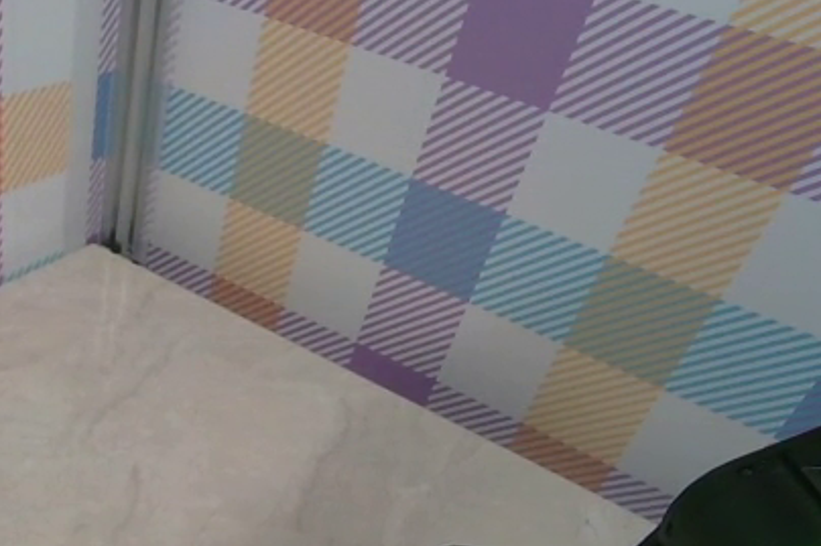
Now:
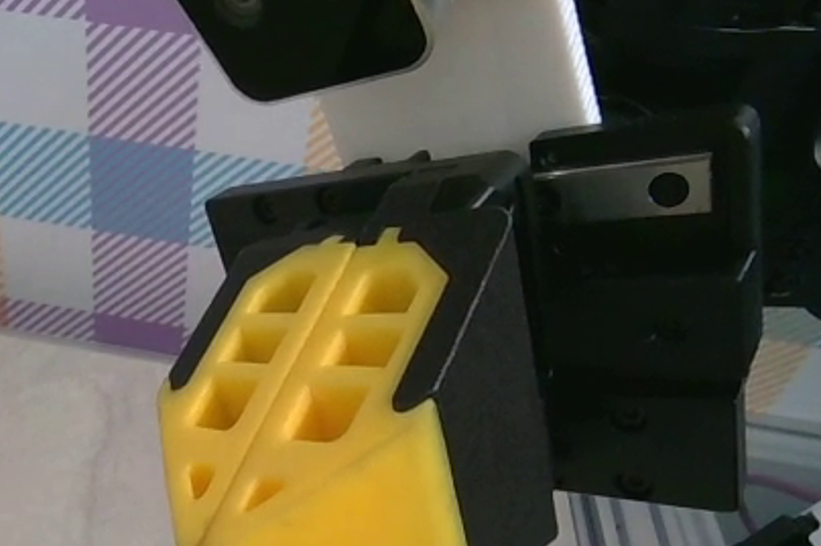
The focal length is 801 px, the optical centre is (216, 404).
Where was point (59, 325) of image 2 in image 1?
[321, 345]
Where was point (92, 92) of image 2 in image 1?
[428, 140]
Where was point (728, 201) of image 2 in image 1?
moved
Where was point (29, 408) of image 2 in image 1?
[278, 396]
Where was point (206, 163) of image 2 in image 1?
[512, 229]
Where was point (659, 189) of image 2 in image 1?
moved
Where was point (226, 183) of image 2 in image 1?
[525, 253]
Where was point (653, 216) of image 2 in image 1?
moved
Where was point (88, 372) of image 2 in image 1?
[338, 385]
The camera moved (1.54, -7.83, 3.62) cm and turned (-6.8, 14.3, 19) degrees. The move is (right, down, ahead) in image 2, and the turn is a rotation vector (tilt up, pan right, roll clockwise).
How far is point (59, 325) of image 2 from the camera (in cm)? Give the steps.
Match in image 1: (321, 345)
Lens distortion: small
With the camera's turn undone = (321, 345) rotated by (6.8, -14.3, -19) degrees = (82, 251)
Shift in y = 251 - 325 = -74 px
Pixels from centre = 251 - 404 = -153 px
Depth = (focal length * move down - pixels from centre * move ahead) / shift = (801 * (-7.83) - (-153) * 3.62) / (-74) = (-6271.83 - (-553.86)) / (-74) = -5717.97 / (-74) = 77.3 cm
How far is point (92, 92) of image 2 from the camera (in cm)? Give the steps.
Match in image 1: (428, 140)
Lens distortion: small
With the camera's turn undone = (428, 140) rotated by (6.8, -14.3, -19) degrees = (117, 14)
Shift in y = 14 - 92 = -78 px
Pixels from centre = 14 - 404 = -390 px
Depth = (focal length * move down - pixels from centre * move ahead) / shift = (801 * (-7.83) - (-390) * 3.62) / (-78) = (-6271.83 - (-1411.8)) / (-78) = -4860.03 / (-78) = 62.3 cm
